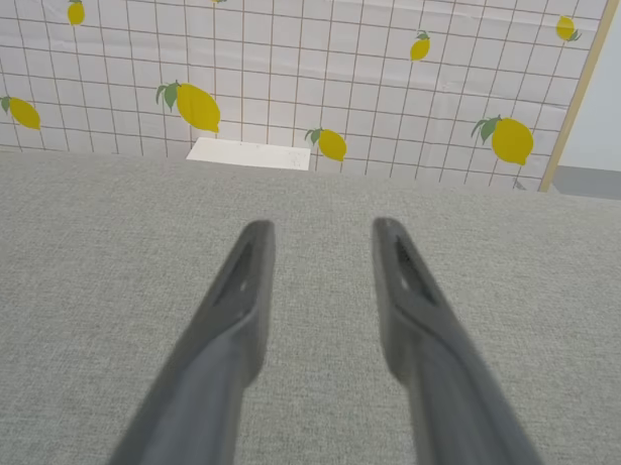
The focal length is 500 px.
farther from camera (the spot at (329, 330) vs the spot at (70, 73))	the spot at (70, 73)
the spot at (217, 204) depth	14 inches
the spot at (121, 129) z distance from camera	36 inches
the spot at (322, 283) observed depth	12 inches
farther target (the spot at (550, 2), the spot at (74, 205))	the spot at (550, 2)
